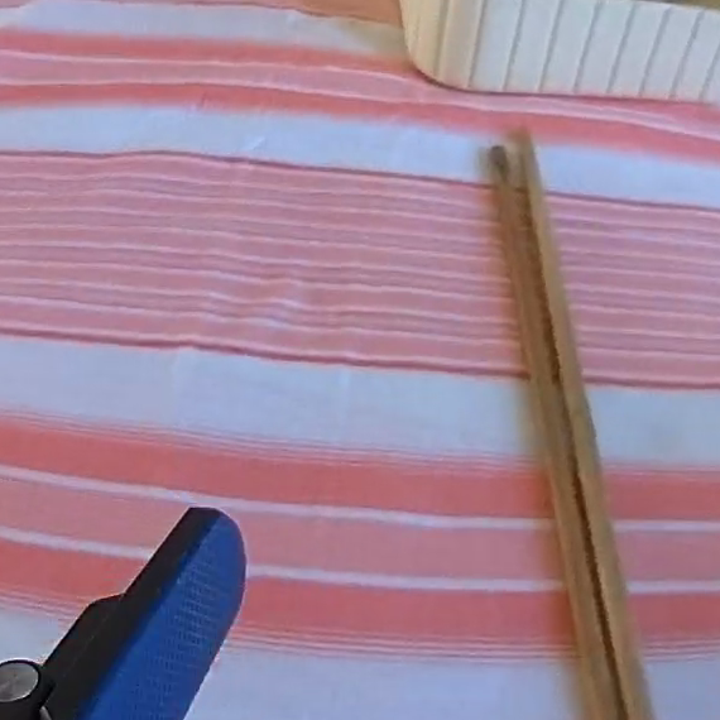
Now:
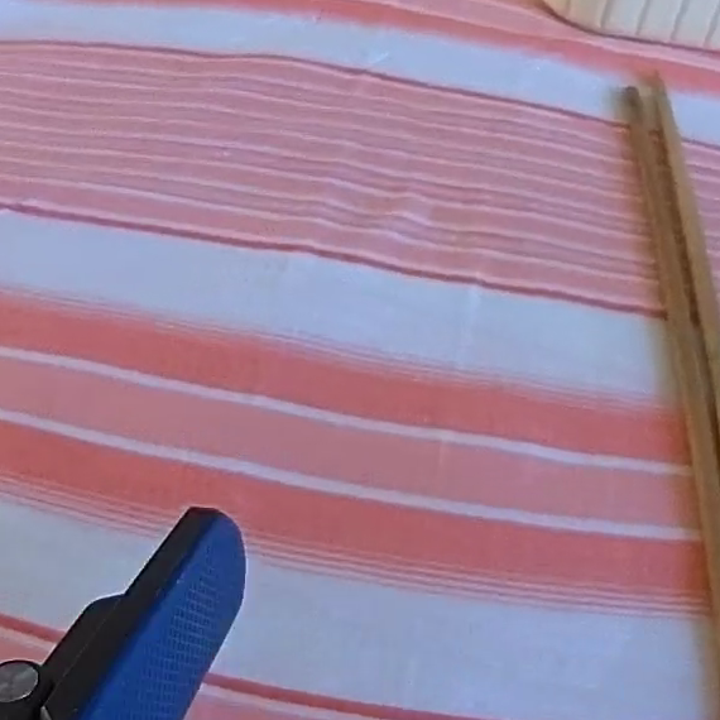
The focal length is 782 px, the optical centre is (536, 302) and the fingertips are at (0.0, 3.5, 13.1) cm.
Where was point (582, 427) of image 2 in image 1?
[452, 492]
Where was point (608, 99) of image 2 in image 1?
[475, 161]
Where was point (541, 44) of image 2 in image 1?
[411, 111]
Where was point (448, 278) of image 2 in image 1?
[322, 359]
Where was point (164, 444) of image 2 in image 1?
[79, 538]
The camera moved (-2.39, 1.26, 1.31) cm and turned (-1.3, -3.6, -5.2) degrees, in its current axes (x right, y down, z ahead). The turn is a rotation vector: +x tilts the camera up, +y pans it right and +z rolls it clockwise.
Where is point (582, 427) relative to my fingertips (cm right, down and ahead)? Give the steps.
In image 1: (452, 492)
Lens distortion: small
With the camera's turn undone = (452, 492) rotated by (1.3, 3.6, 5.2) degrees = (486, 466)
Parallax in x = 486 - 582 = -96 px
Pixels from centre = 486 - 536 = -50 px
Depth = (focal length · move right - pixels from centre · move ahead) / parallax = (782 · (-2.39) - (-50) · 1.31) / (-96) = (-1868.98 - (-65.5)) / (-96) = -1803.48 / (-96) = 18.8 cm
Right of the camera = (x - centre x) · depth / focal length = (582 - 536) · 18.8 / 782 = 1.1 cm
Down from the camera = (y - centre y) · depth / focal length = (427 - 302) · 18.8 / 782 = 3.0 cm
From the fingertips = (right, down, depth) - fingertips = (1.1, 3.0, 18.8) - (0.0, 3.5, 13.1) = (1.1, -0.5, 5.7) cm
Between the fingers? no
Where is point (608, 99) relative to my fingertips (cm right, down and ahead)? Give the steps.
In image 1: (475, 161)
Lens distortion: small
With the camera's turn undone = (475, 161) rotated by (1.3, 3.6, 5.2) degrees = (538, 140)
Parallax in x = 538 - 608 = -70 px
Pixels from centre = 538 - 536 = 2 px
Depth = (focal length · move right - pixels from centre · move ahead) / parallax = (782 · (-2.39) - 2 · 1.31) / (-70) = (-1868.98 - 2.62) / (-70) = -1871.6 / (-70) = 26.7 cm
Right of the camera ≈ 2.5 cm
Down from the camera ≈ -7.1 cm
From the fingertips = (right, down, depth) - fingertips = (2.5, -7.1, 26.7) - (0.0, 3.5, 13.1) = (2.5, -10.6, 13.6) cm
Between the fingers? no
